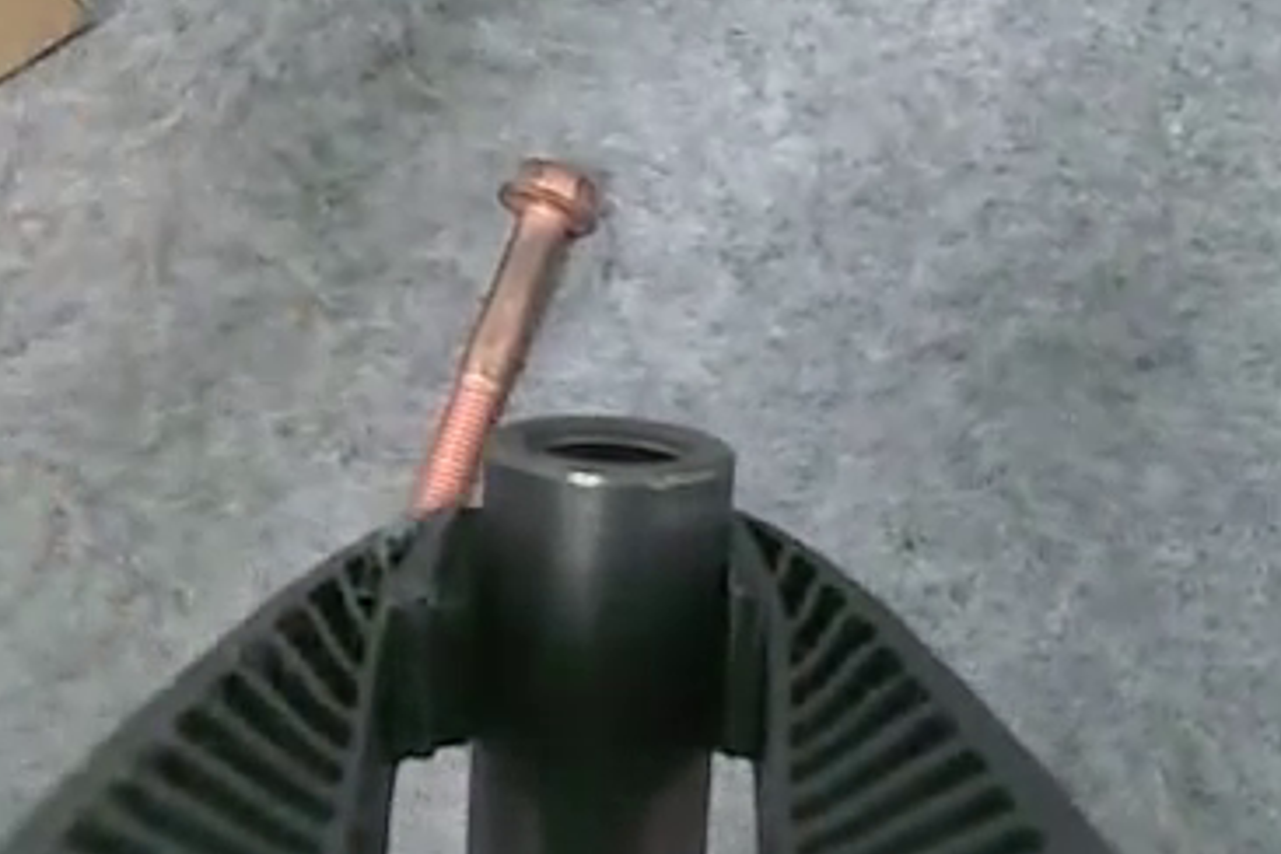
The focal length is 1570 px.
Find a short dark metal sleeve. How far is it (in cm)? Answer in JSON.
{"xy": [600, 628], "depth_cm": 11.5}
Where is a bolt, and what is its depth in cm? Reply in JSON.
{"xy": [554, 201], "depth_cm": 31.3}
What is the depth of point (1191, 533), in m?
0.289
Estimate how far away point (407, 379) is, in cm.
31.8
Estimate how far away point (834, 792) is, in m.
0.097
